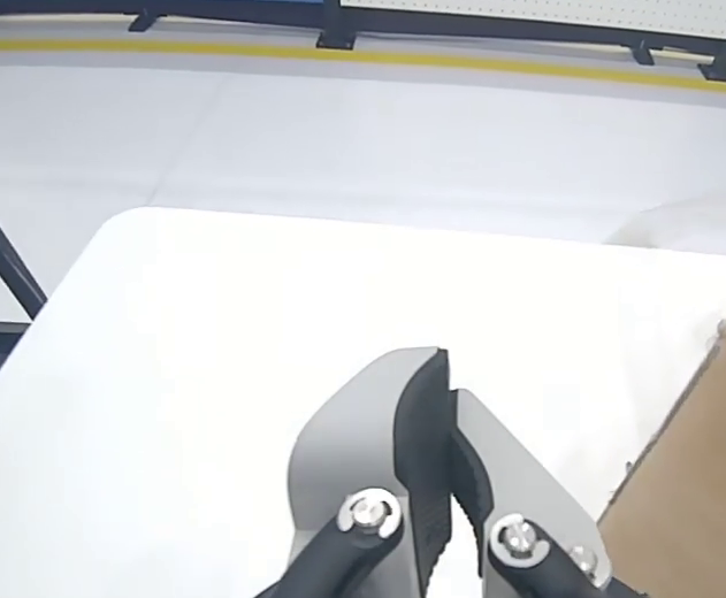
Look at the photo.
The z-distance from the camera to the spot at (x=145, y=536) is 28 cm.
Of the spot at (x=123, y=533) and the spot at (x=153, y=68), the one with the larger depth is the spot at (x=153, y=68).
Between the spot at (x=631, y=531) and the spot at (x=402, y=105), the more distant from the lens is the spot at (x=402, y=105).
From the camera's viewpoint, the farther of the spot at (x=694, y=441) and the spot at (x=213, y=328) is the spot at (x=213, y=328).
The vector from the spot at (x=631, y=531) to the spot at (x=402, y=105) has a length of 186 cm.
